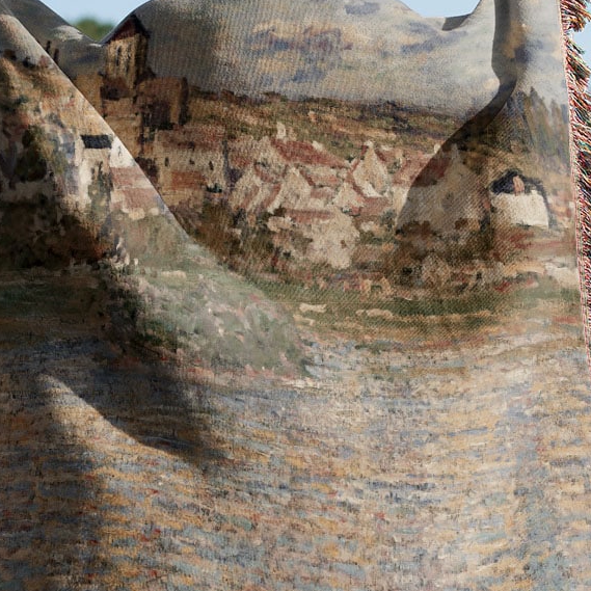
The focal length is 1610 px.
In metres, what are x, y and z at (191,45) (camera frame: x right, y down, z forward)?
(-0.20, -0.47, 3.04)

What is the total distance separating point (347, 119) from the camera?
121 inches

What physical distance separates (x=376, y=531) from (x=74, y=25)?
118 centimetres

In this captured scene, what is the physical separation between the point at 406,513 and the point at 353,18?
3.11 ft

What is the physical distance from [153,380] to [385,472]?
0.47 m

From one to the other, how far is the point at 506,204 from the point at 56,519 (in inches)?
41.0

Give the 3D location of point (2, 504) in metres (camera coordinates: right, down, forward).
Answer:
(-0.55, 0.39, 3.01)

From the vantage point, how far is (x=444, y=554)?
3006mm

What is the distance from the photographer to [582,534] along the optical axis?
10.2ft

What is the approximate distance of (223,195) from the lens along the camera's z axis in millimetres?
3030

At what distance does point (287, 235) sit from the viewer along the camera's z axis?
3.04 m

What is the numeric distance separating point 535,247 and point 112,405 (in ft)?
2.84

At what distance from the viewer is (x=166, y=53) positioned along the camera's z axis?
3049 millimetres

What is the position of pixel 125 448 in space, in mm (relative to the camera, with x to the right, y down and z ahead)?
(-317, 284, 2976)

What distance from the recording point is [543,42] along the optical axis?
3.17 m

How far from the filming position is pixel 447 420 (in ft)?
10.0

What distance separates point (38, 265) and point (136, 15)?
513mm

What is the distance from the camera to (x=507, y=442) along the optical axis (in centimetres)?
310
